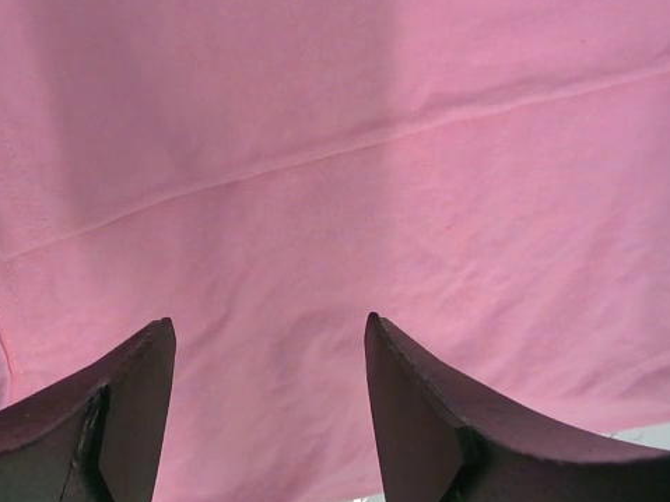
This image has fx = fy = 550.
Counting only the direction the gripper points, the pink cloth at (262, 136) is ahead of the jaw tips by 0.077 m.
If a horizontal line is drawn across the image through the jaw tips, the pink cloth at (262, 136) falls above it.
